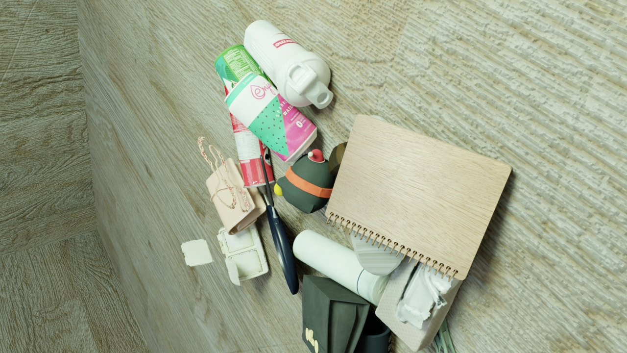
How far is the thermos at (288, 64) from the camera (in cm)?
81.3
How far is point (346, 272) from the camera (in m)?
0.79
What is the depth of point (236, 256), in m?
1.03
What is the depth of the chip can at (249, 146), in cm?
99.9
